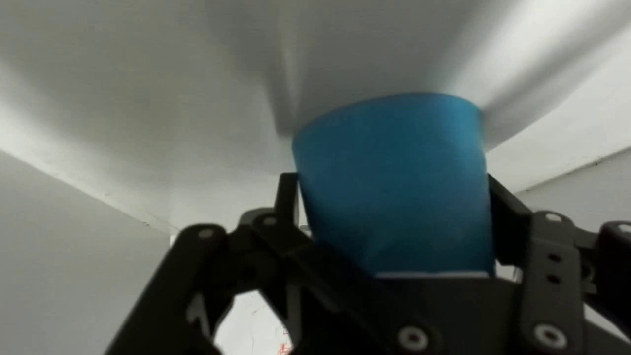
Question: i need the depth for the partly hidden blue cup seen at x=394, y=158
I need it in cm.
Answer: 11.9cm.

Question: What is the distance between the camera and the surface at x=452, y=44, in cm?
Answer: 10.2cm.

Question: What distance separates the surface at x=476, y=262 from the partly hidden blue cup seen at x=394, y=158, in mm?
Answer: 44mm.

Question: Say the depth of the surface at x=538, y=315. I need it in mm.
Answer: 73mm.

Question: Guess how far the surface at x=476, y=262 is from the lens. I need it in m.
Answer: 0.121m.

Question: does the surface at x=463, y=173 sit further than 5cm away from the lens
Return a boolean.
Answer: True

